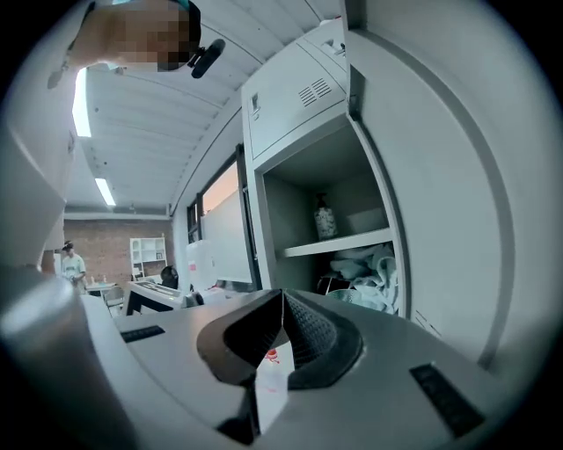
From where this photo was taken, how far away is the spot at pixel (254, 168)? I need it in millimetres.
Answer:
Approx. 323 mm.
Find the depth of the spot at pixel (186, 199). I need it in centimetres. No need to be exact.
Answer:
Approx. 279 cm.
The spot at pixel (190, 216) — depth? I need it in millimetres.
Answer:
Approx. 3069 mm.
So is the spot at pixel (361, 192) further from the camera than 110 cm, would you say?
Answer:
No.
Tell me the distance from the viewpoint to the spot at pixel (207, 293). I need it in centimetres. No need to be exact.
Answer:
Approx. 100 cm.
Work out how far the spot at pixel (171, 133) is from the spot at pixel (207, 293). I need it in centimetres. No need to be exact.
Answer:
Approx. 211 cm.
